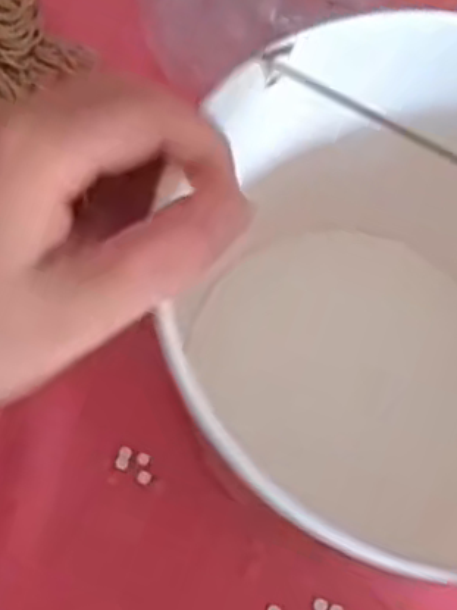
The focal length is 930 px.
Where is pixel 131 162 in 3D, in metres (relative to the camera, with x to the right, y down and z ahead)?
(-0.025, -0.037, 0.238)

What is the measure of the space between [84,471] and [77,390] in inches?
1.28

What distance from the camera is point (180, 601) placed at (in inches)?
13.74

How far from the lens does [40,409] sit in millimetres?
364

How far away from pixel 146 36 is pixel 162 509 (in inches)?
8.89

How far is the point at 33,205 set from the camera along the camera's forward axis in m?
0.227

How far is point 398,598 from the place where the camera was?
1.173 feet

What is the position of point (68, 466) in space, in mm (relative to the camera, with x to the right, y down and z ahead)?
(-63, 63, 360)

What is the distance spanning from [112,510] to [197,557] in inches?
1.45

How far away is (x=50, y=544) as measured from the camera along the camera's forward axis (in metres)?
0.349

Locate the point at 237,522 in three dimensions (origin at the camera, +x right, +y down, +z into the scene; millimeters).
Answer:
(2, 84, 364)

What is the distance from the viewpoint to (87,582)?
34.7 centimetres

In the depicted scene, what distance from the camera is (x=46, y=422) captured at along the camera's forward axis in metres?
0.363

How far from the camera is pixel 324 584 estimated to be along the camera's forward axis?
1.172 feet

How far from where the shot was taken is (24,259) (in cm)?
22.8
